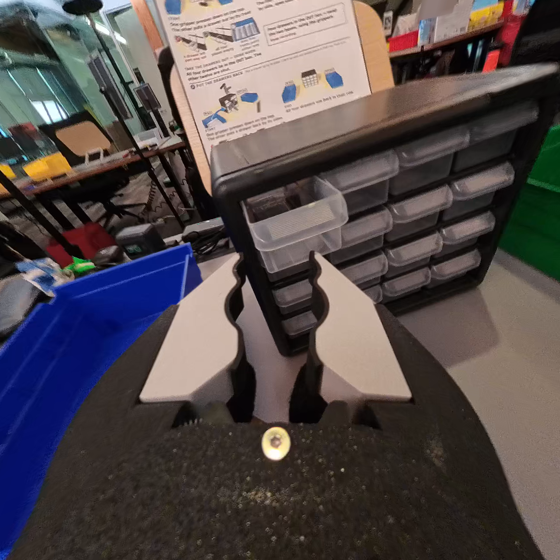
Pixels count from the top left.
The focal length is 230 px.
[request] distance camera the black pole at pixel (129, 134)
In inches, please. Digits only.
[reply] 59.5
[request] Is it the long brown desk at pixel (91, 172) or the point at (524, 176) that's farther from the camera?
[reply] long brown desk at pixel (91, 172)
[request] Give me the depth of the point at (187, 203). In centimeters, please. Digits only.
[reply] 253.8
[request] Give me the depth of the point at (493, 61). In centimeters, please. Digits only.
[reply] 127.2
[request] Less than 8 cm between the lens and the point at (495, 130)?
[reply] no
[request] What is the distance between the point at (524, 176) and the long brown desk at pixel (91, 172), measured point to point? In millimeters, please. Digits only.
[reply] 2573
